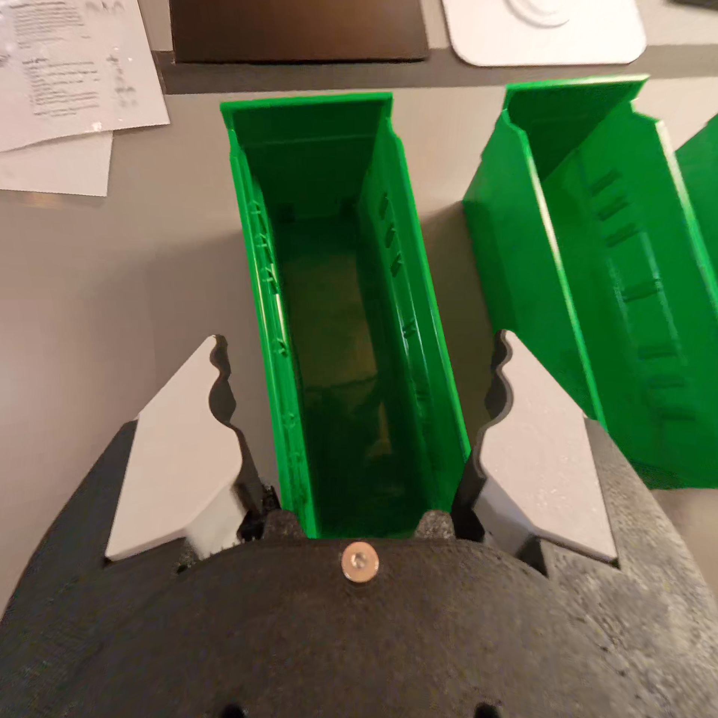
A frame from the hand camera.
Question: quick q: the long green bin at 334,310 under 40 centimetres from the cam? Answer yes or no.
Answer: Yes.

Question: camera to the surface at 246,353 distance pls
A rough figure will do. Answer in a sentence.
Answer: I'd say 26 centimetres.

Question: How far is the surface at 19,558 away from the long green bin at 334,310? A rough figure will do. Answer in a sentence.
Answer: It's about 30 centimetres.

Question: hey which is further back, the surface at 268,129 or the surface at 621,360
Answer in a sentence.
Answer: The surface at 621,360 is further away.

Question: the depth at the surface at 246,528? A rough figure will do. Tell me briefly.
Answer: Roughly 8 centimetres.

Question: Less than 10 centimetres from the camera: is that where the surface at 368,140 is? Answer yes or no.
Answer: No.

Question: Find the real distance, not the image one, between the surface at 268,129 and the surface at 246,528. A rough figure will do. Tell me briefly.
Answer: About 22 centimetres.

